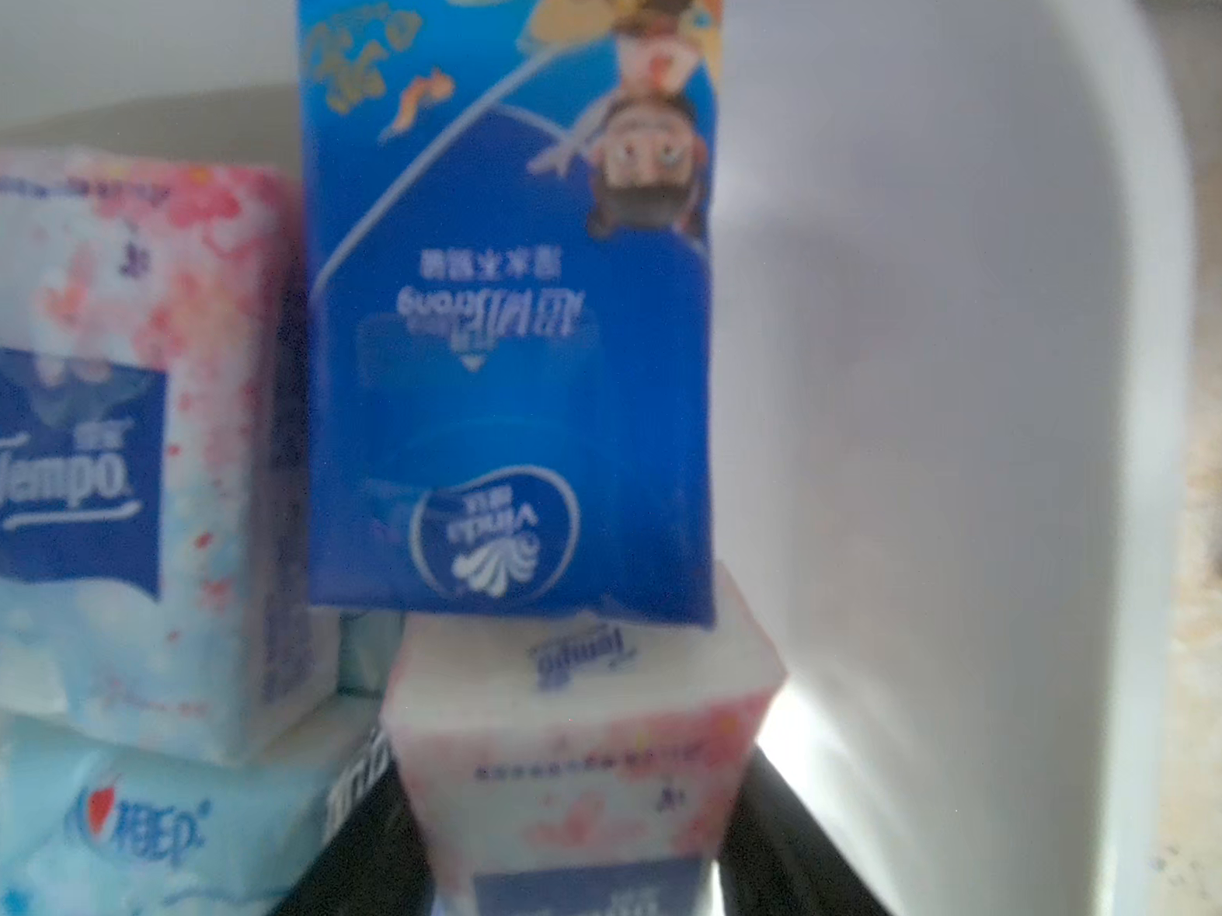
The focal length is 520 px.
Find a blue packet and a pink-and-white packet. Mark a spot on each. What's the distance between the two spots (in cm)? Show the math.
Blue packet: pixel (512, 311), depth ≈ 5.6 cm
Pink-and-white packet: pixel (585, 738), depth ≈ 6.2 cm
Offset in the image plane ≈ 4.7 cm
Depth offset = 6.2 - 5.6 = 0.6 cm
Total distance = √(offset in the image plane² + depth offset²) = √(4.7² + 0.6²) = 4.7 cm
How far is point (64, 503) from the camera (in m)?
0.067
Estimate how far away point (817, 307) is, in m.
0.114
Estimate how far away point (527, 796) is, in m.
0.065
